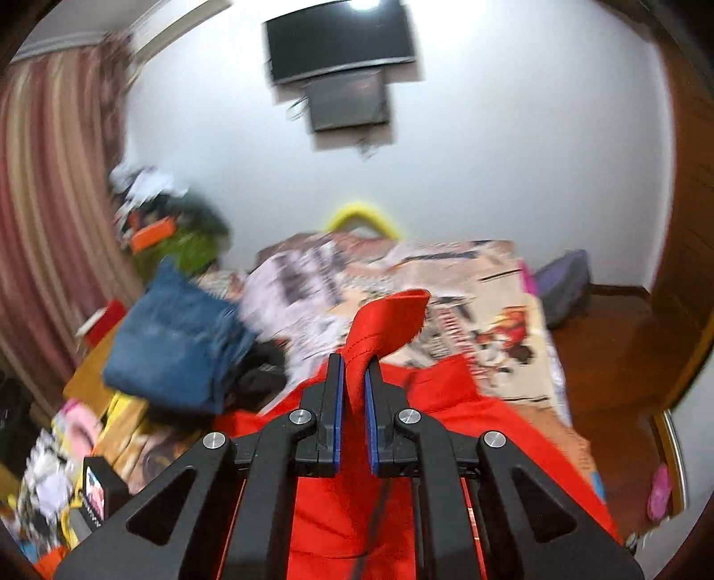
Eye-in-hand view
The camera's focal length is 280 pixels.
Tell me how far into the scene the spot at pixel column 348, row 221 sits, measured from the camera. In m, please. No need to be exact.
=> 1.5
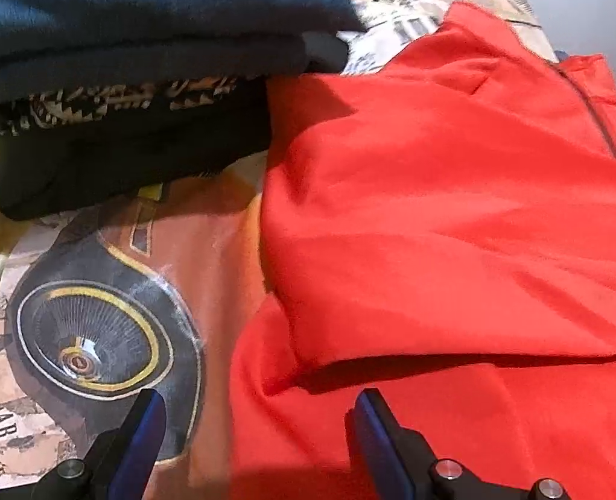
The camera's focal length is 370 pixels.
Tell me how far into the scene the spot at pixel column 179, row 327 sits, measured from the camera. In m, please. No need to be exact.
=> 0.2
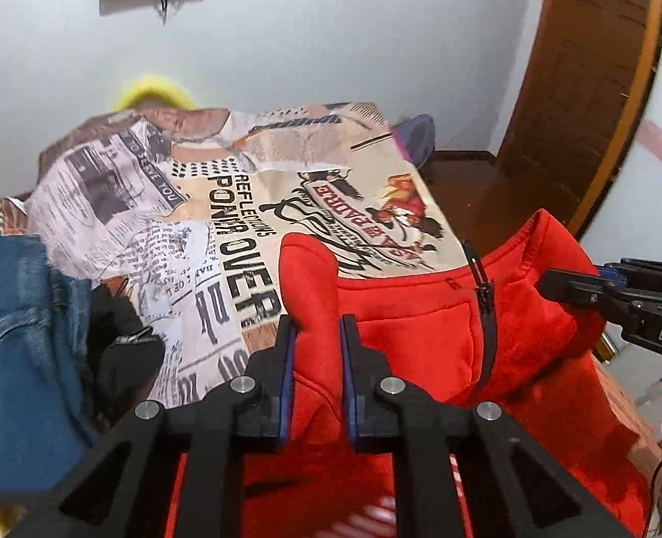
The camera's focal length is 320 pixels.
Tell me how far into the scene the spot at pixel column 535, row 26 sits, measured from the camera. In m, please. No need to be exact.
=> 1.2
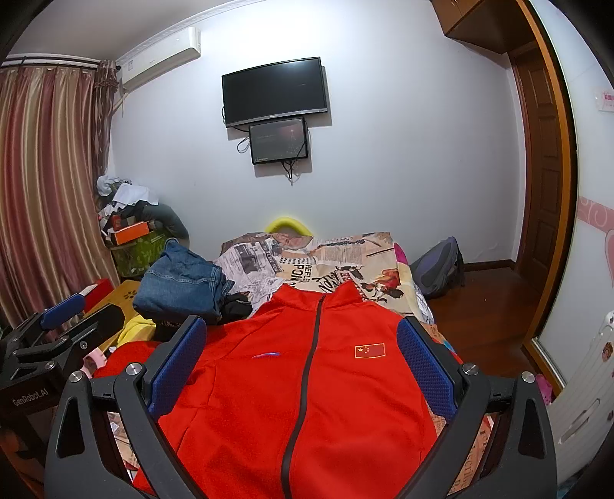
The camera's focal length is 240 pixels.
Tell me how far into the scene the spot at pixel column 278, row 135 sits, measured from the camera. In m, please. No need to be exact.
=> 1.5
